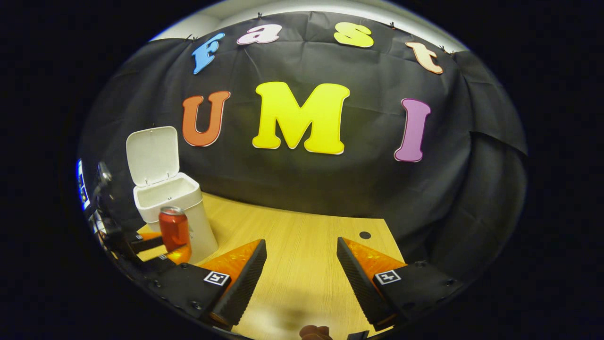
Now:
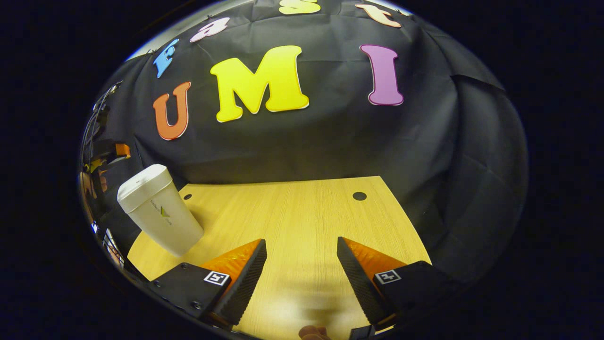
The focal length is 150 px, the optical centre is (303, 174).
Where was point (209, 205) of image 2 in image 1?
[223, 220]
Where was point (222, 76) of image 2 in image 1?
[267, 99]
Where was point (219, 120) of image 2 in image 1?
[254, 144]
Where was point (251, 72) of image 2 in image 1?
[298, 104]
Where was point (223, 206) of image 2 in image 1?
[239, 224]
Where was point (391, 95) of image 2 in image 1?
[414, 152]
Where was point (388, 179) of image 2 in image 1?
[390, 222]
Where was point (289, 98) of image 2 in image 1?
[327, 142]
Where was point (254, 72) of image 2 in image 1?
[300, 105]
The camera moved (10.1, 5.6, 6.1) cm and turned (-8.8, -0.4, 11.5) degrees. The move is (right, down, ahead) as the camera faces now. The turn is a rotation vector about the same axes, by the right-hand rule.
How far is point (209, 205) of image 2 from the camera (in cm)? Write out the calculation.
Match in image 1: (223, 220)
Lens distortion: too large to triangulate
Depth by eye ≈ 54.5 cm
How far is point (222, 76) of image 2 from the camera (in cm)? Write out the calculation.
Match in image 1: (267, 99)
Lens distortion: too large to triangulate
Depth by eye ≈ 38.9 cm
